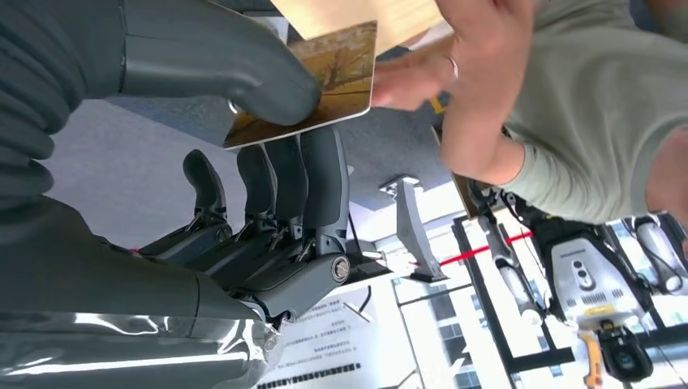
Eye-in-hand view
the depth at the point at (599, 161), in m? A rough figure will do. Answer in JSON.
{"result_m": 0.44}

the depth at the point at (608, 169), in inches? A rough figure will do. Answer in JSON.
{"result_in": 17}

